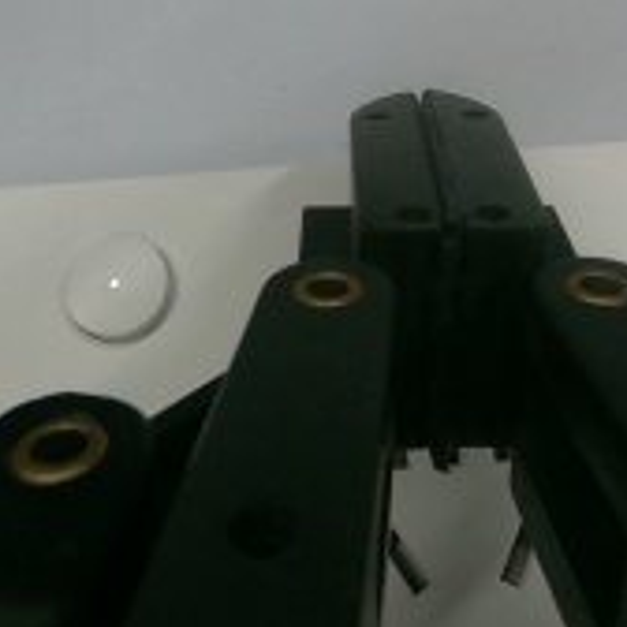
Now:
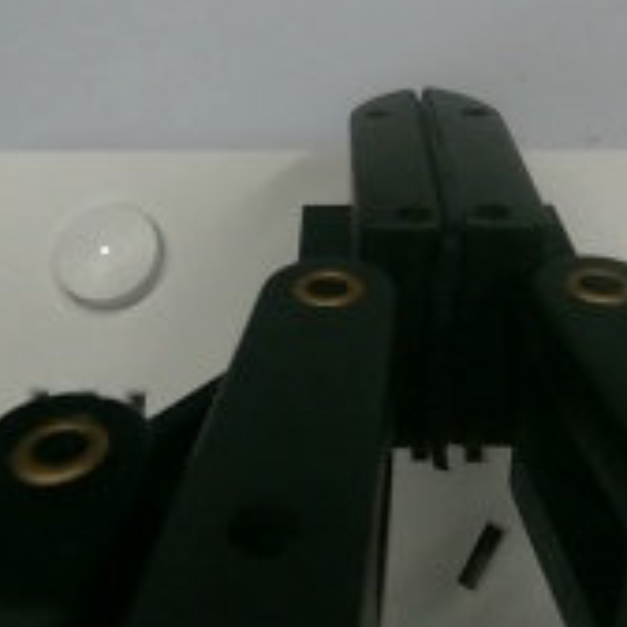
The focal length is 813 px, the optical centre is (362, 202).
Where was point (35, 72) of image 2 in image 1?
out of view
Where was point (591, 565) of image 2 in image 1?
on the gripper
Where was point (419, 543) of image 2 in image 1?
hidden
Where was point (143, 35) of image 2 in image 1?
out of view
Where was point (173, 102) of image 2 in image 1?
out of view
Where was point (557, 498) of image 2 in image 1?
on the gripper
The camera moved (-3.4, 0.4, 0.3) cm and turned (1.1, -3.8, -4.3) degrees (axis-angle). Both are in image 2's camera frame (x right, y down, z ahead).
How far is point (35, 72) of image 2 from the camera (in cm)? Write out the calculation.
Match in image 1: out of view, so can't triangulate
Estimated depth ≈ 16.5 cm
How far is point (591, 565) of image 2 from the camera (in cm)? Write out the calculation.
Match in image 1: it moves with the camera, so can't triangulate
Estimated depth ≈ 6.1 cm
